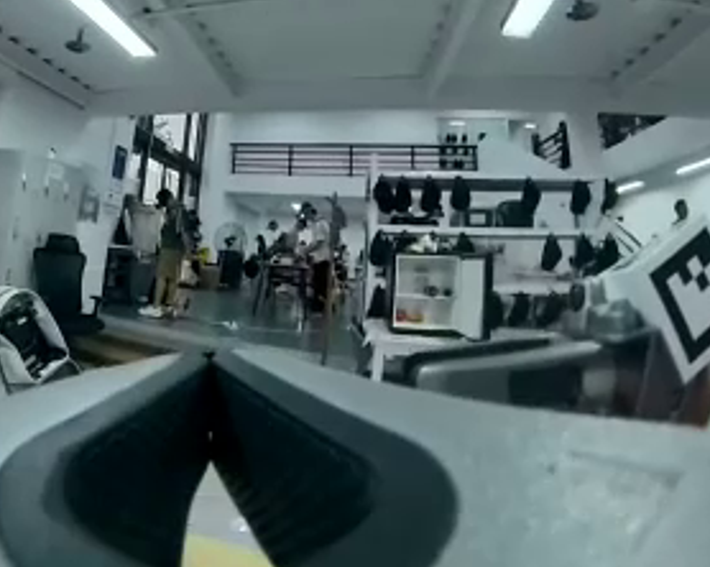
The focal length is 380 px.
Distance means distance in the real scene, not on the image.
Going straight from pixel (180, 333) to pixel (100, 182) covers 6 feet.
The estimated depth of pixel (476, 236) from the camera is 10 feet.
The scene depth at pixel (468, 49) is 10 feet.
Comparing how far pixel (100, 182) and pixel (333, 29) are from the camera, the farther is pixel (100, 182).
The distance from the camera to pixel (514, 75) comes out to 11 feet.
As far as I can tell, pixel (144, 256) is 14 feet from the camera.
The distance from the camera to pixel (180, 333) is 11 feet.
